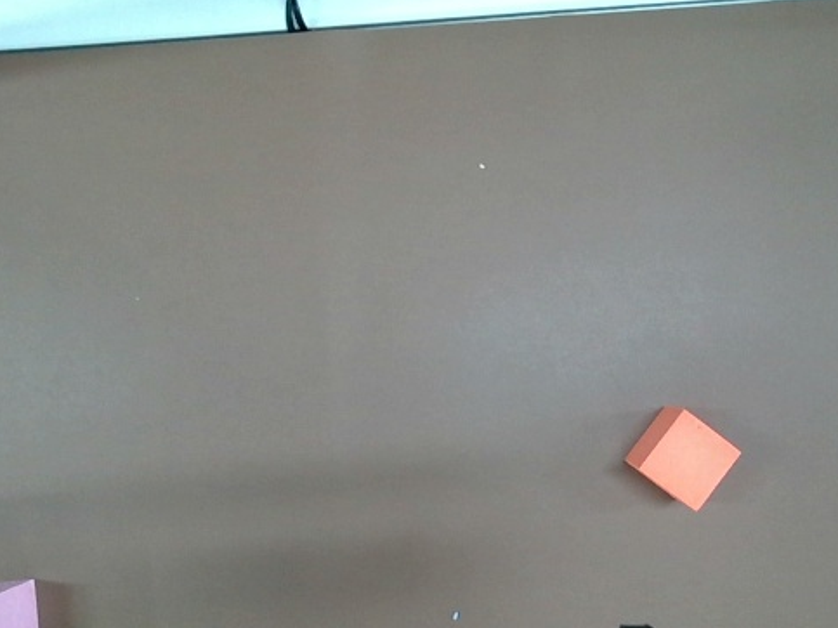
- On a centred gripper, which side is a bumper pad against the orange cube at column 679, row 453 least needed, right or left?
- Left.
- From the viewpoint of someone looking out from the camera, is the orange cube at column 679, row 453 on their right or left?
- Right.
